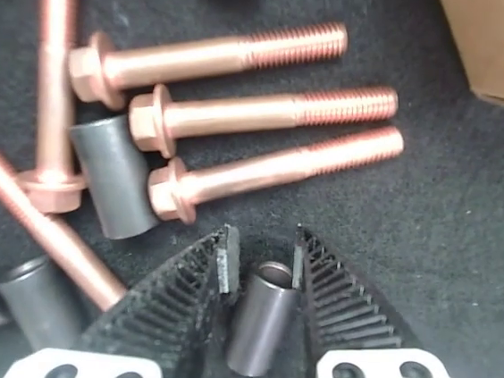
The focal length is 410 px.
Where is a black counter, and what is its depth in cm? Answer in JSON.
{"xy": [431, 238], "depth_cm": 13.9}
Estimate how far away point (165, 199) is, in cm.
12.5
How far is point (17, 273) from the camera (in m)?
0.141
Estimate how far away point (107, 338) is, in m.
0.086
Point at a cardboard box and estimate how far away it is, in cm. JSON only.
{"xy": [494, 32], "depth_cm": 10.1}
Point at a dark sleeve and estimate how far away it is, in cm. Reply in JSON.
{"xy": [258, 323], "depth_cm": 13.4}
